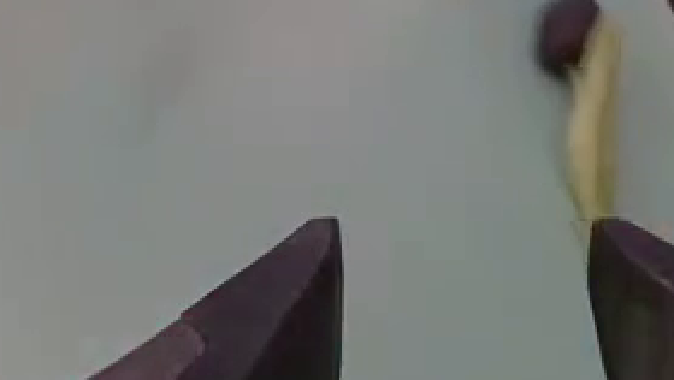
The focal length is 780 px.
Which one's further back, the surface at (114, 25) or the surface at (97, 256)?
The surface at (114, 25).

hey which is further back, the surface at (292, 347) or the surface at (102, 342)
The surface at (102, 342).

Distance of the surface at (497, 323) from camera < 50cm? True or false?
True.

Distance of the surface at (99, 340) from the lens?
27.2cm.

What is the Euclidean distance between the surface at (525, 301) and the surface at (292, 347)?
24.6cm.

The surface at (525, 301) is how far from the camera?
30.9cm.

